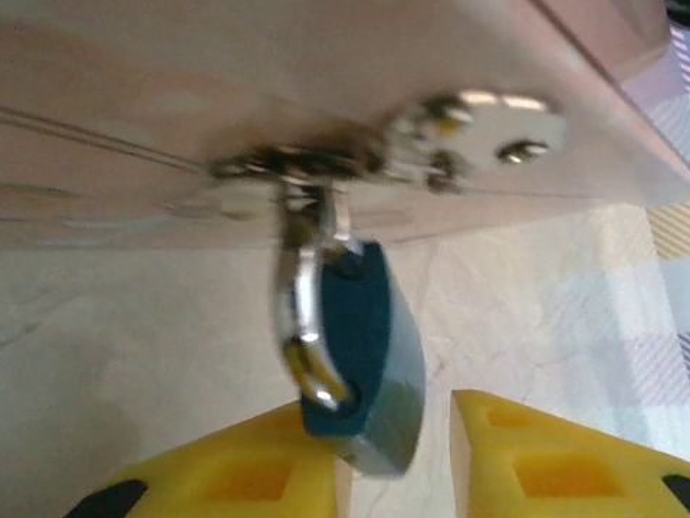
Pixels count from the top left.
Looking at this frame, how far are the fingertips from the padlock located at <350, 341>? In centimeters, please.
3 cm
